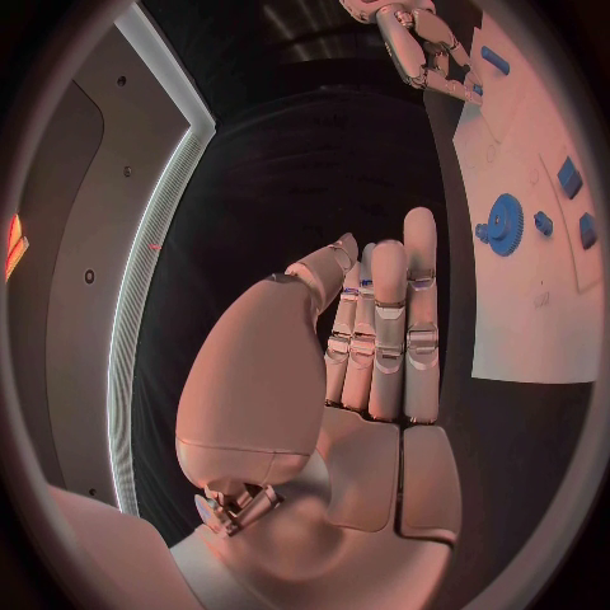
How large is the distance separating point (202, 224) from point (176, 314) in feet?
1.60

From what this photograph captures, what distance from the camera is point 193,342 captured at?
78.2 cm

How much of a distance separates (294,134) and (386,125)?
518 mm

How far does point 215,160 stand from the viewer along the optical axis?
1093 millimetres

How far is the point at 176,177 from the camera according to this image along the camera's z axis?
1154 millimetres

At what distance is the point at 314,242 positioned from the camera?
2.189 ft

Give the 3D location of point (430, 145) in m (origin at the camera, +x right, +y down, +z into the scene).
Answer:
(0.579, -0.610, 0.562)

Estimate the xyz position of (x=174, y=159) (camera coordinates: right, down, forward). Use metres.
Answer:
(-1.261, -1.114, 1.124)

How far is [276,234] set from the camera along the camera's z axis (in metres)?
0.73

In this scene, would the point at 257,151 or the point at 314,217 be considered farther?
the point at 257,151

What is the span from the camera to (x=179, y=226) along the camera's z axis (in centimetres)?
107.4

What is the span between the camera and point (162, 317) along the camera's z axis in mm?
927

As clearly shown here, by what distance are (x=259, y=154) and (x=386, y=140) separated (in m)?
0.73

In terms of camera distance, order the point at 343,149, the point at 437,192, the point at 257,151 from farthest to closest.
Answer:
1. the point at 257,151
2. the point at 343,149
3. the point at 437,192

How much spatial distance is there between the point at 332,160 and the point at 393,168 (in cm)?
28.2

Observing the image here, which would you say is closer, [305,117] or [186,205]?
[305,117]

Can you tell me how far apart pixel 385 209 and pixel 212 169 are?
1272 mm

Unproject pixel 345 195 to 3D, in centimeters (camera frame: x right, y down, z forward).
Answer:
(15.4, -37.0, 65.8)

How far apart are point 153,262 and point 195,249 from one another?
1.932ft

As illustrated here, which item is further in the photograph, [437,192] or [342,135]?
[342,135]

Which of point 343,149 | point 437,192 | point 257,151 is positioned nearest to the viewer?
point 437,192

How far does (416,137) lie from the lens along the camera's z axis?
0.59 meters

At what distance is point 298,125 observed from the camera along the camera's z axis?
32.49 inches
